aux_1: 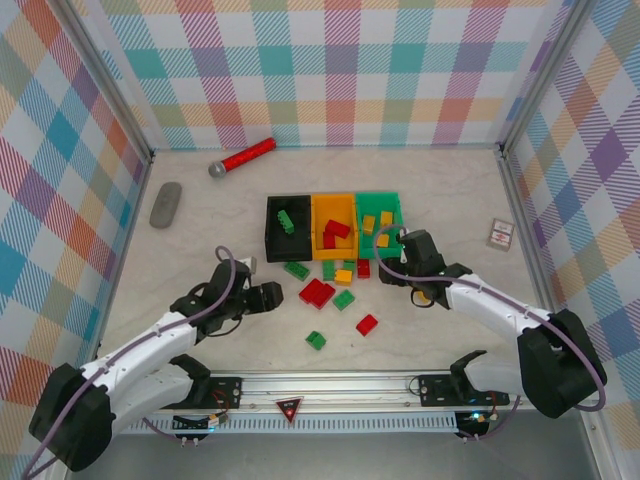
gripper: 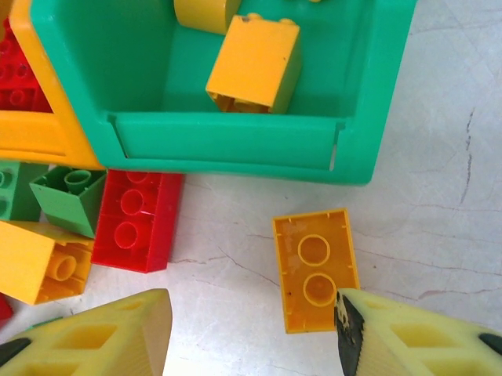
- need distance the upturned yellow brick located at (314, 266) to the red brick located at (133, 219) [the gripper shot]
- 3.4in
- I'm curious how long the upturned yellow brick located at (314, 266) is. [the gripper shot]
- 1.9in
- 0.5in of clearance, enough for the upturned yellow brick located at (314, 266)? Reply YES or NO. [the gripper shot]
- NO
